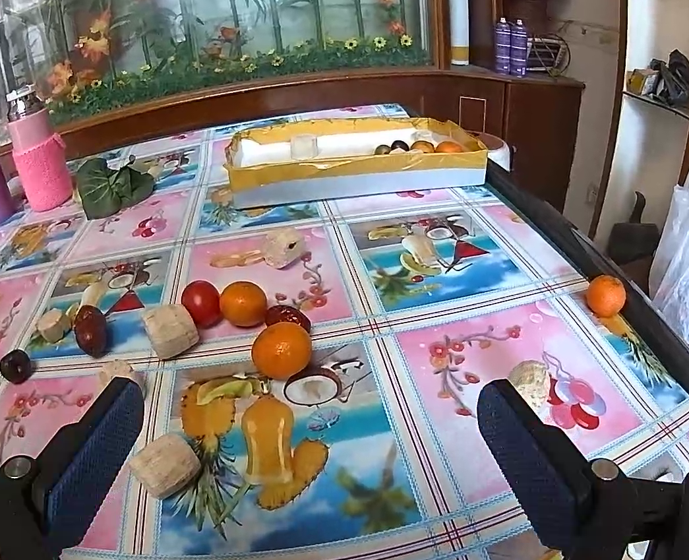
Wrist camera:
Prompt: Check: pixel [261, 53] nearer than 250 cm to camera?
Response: Yep

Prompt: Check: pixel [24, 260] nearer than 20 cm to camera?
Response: Nope

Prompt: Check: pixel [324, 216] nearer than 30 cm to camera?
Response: Nope

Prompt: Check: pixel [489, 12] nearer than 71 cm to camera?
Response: Nope

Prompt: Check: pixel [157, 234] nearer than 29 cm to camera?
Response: Nope

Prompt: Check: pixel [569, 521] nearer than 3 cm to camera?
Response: Nope

